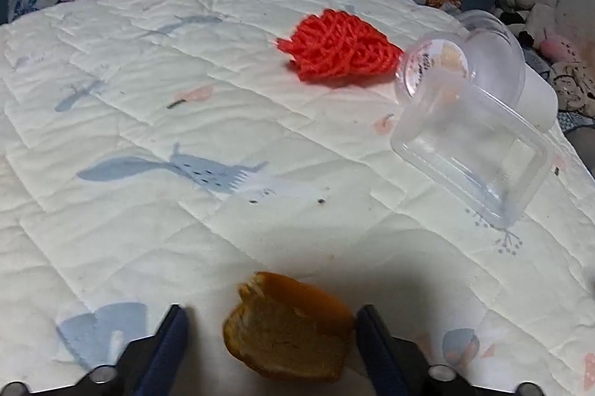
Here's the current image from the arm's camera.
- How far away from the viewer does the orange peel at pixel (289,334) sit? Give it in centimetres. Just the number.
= 10.3
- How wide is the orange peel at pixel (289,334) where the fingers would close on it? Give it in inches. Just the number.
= 1.7
